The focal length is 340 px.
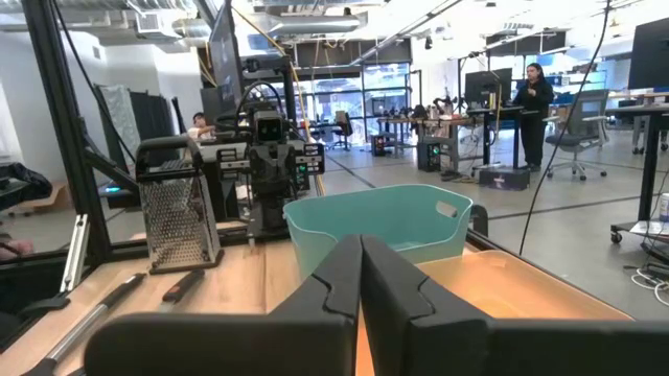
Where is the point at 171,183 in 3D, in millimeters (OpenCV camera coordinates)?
(-292, -13, 619)

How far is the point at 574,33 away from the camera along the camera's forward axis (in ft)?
17.276

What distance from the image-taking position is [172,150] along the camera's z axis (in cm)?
62.2

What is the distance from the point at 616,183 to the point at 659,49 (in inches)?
88.31

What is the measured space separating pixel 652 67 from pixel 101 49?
20.002ft

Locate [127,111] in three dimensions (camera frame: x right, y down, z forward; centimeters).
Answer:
(-241.8, -93.7, 398.2)

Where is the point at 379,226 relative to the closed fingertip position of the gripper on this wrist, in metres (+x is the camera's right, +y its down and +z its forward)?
(0.081, 0.049, 0.531)

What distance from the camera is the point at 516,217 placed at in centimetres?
307.1

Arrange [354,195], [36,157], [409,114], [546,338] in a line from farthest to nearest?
1. [409,114]
2. [36,157]
3. [354,195]
4. [546,338]

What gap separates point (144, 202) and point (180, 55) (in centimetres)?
539.2

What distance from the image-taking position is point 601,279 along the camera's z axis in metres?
1.992

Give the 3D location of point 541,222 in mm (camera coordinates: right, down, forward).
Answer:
(1817, 282, 2907)

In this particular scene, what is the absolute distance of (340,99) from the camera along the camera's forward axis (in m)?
5.854

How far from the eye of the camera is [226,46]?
1.200 meters

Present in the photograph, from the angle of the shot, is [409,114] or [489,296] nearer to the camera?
[489,296]

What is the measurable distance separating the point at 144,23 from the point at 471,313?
540.1 centimetres

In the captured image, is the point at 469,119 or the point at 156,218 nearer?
the point at 156,218

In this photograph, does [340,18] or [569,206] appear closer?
[569,206]

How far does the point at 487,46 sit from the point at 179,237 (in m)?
6.115

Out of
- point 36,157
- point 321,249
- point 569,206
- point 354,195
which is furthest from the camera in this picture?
point 36,157

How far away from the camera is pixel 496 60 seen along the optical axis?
18.036 ft

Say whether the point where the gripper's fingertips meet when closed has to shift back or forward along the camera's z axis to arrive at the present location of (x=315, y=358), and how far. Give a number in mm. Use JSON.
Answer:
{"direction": "back", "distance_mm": 74}

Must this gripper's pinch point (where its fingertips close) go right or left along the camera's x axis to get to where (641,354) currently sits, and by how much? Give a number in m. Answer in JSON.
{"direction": "right", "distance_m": 0.021}

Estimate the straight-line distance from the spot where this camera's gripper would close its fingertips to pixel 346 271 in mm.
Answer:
32

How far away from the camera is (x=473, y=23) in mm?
5338

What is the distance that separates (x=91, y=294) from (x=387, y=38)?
5.820 meters

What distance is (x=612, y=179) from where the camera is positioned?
13.286ft
